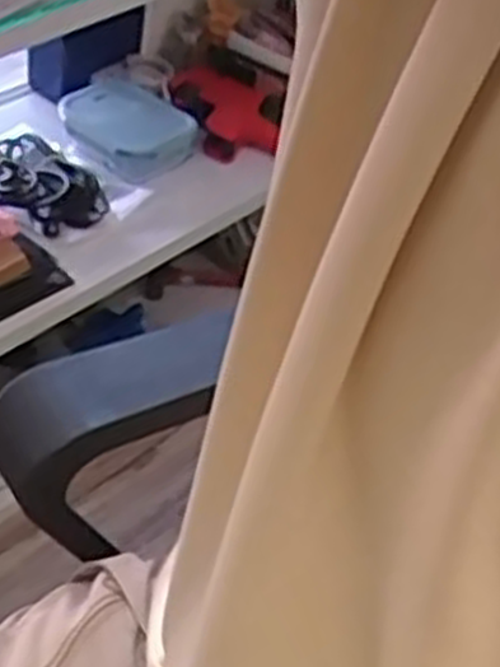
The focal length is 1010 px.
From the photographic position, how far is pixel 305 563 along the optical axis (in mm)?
254

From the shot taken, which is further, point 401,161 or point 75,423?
point 75,423

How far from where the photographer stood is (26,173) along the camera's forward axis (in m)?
1.20

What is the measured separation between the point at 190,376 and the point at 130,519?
0.73 m

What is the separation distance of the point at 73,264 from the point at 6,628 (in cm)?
70.5

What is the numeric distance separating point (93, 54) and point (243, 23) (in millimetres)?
213

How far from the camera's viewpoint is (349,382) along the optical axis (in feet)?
0.74

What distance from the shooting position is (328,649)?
0.856 feet

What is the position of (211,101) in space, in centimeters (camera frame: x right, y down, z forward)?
(-5.3, -31.4, 138.0)

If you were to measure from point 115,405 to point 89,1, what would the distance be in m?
0.60

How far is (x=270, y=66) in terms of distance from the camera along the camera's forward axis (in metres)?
1.40

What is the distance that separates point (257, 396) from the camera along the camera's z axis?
0.927 feet

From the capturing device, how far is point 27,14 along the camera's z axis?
3.083ft

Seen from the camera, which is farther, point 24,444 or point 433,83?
point 24,444

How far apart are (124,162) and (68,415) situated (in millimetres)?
786

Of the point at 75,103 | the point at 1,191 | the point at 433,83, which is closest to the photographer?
the point at 433,83

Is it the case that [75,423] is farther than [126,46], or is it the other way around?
[126,46]

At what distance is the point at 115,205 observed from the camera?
4.056 feet

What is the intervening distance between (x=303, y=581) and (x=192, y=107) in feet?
3.81

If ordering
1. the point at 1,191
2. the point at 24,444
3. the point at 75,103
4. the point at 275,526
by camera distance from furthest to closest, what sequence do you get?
the point at 75,103 → the point at 1,191 → the point at 24,444 → the point at 275,526

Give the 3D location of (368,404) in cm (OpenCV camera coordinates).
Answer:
(2.6, 1.6, 22.4)

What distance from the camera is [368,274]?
21.6 centimetres

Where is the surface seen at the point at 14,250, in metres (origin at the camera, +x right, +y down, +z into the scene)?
(-0.265, -0.094, 1.117)
